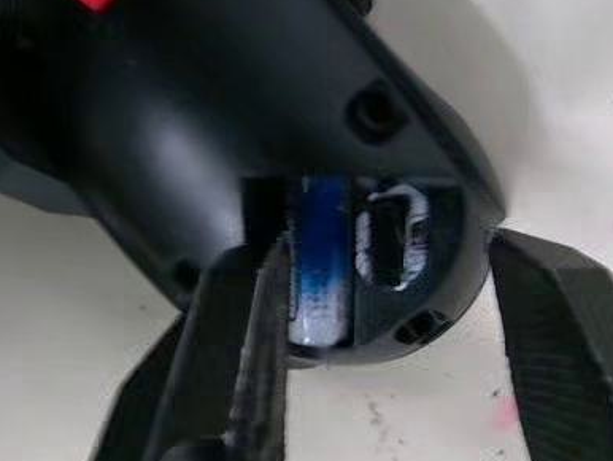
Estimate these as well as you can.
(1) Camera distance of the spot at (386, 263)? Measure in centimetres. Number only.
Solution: 11.3
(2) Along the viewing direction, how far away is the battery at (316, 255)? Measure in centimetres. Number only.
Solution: 11.2
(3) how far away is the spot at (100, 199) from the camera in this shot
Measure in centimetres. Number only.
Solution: 11.6
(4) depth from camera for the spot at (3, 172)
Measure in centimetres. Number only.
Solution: 11.3
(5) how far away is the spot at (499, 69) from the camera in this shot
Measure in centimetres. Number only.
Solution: 12.4
